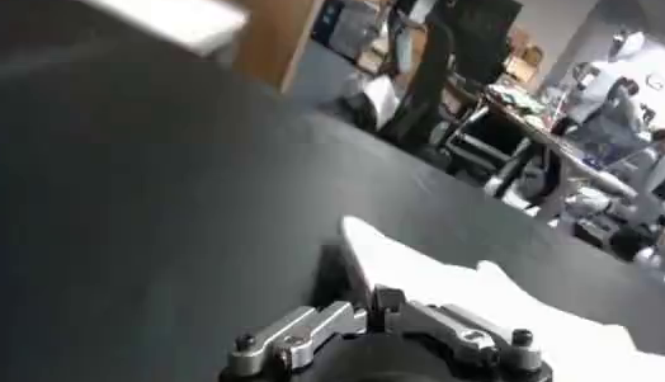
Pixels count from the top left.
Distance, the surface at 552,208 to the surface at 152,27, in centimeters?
172.7 centimeters
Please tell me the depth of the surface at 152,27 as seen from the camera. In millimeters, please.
575 millimeters
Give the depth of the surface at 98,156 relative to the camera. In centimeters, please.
27.2 centimeters
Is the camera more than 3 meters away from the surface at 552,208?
no
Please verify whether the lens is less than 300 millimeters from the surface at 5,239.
yes
